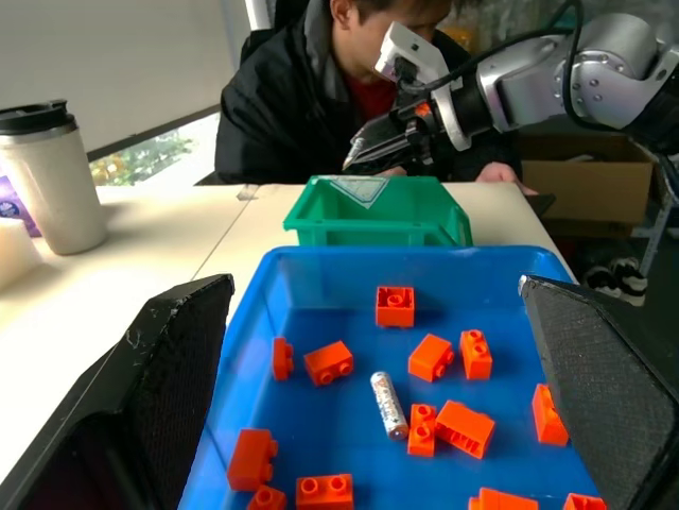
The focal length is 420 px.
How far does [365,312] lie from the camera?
348 mm

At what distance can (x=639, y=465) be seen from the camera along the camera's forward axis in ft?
0.198

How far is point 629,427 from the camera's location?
63mm

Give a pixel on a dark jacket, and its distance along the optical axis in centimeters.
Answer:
(309, 95), 74.2 centimeters

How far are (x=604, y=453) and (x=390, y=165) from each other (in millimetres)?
333

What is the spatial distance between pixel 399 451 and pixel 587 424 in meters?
0.188

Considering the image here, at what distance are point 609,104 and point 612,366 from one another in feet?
0.912

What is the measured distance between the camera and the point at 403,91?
352 millimetres

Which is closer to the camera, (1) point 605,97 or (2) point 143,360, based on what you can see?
(2) point 143,360

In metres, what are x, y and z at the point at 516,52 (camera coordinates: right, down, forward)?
(0.128, -0.147, 0.299)

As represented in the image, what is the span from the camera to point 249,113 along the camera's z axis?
725 mm

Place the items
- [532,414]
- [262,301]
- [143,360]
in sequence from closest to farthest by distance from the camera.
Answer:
[143,360] < [532,414] < [262,301]

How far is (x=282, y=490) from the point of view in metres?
0.223

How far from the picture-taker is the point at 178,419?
0.226 ft

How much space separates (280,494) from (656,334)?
201 mm

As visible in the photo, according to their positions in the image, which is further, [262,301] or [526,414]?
[262,301]

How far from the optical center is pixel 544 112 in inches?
12.07

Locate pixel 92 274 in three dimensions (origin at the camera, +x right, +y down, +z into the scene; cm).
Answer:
(-27.1, 2.0, 45.7)
